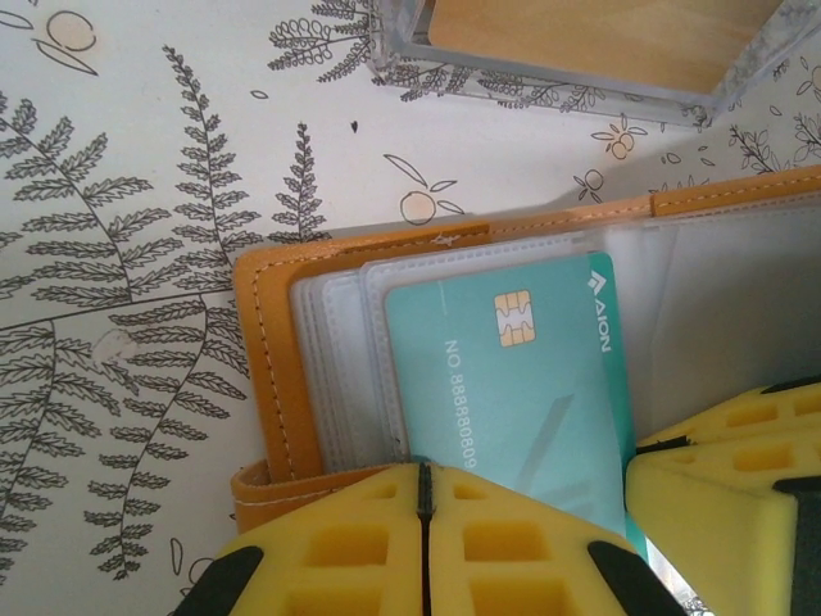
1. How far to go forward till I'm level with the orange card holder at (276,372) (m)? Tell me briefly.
0.012 meters ahead.
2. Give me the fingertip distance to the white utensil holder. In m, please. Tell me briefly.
This image doesn't seem to have a white utensil holder in it.
